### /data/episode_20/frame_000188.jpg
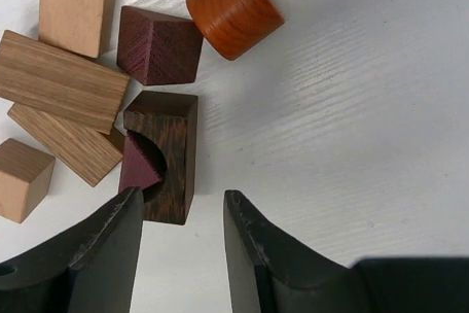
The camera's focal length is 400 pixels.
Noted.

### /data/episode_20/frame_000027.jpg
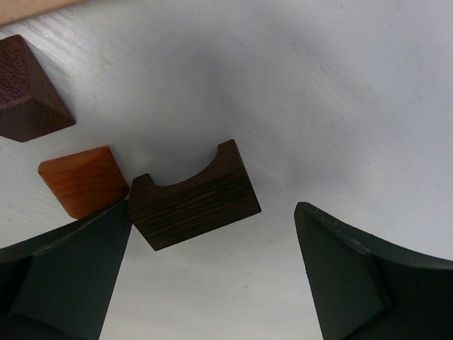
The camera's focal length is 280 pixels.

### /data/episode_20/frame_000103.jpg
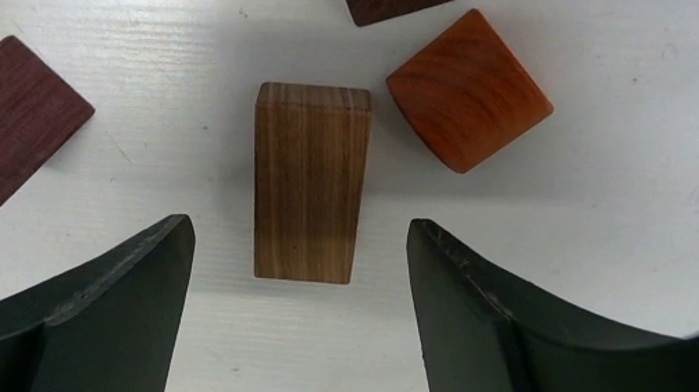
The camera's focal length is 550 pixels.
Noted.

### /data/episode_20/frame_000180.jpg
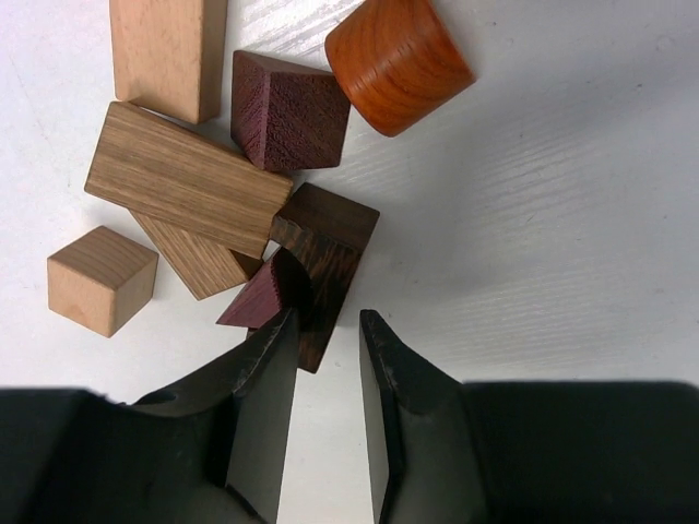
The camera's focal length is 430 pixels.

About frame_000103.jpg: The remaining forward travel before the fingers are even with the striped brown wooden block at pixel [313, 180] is 8 mm.
